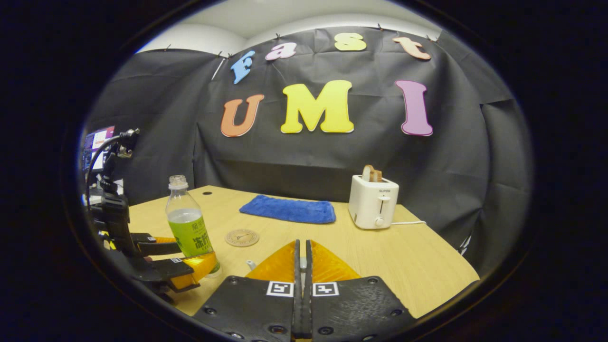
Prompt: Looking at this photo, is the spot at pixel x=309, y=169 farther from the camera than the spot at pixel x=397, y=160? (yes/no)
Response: Yes.

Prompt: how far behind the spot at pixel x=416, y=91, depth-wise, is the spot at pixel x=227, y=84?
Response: About 442 mm.

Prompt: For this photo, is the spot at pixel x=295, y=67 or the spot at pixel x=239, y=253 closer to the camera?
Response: The spot at pixel x=239, y=253.

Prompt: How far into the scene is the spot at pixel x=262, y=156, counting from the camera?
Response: About 773 mm.

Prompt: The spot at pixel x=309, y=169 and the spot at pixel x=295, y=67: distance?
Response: About 717 mm.

